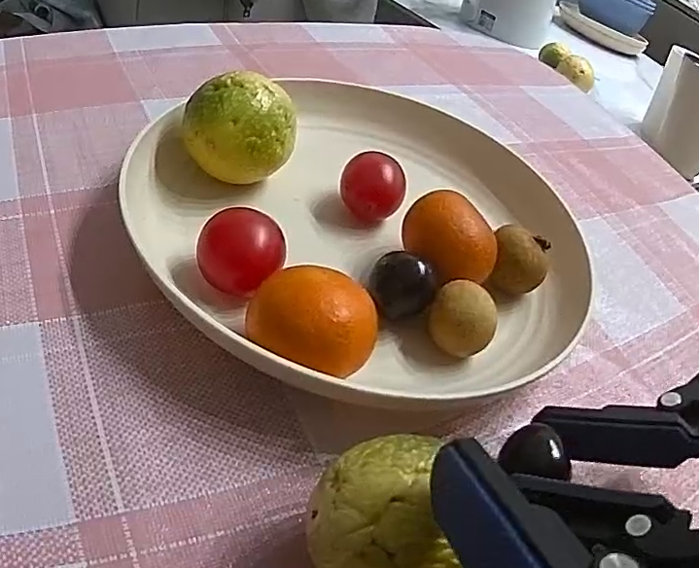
Operator: Say the depth of the spot at pixel [518, 262]. Give it in m. Number only.
Robot: 0.236
Operator: The spot at pixel [608, 227] is how far from the camera (m)? Number only.
Robot: 0.325
Operator: I need to know which of the spot at pixel [267, 441] and the spot at pixel [665, 142] is farther from the camera.
Robot: spot at pixel [665, 142]
Operator: From this vantage point, how far off is the spot at pixel [210, 48] (m)? Number only.
Robot: 0.378
